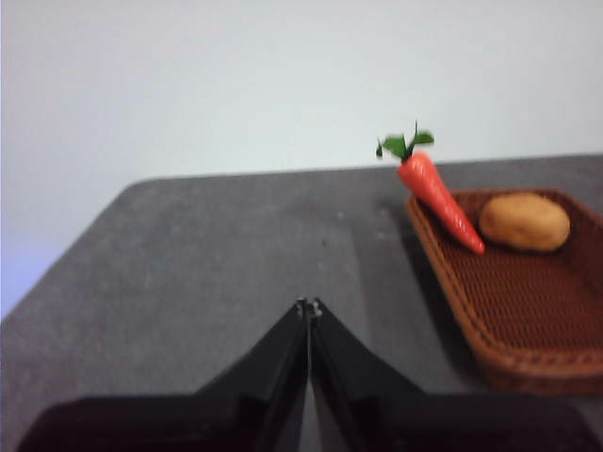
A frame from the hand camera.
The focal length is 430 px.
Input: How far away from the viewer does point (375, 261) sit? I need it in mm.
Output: 508 millimetres
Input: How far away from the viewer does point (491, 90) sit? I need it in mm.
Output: 731 millimetres
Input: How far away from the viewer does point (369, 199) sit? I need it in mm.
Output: 666 millimetres
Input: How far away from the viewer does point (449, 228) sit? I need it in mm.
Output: 491 millimetres
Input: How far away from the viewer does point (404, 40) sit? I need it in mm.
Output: 688 millimetres
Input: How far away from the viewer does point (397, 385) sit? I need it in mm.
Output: 82 millimetres
